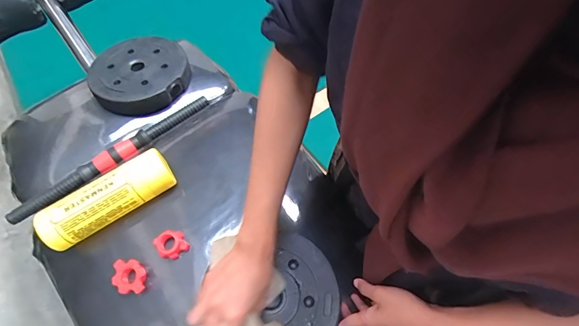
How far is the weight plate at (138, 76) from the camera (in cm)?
69.7
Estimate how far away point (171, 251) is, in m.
0.501
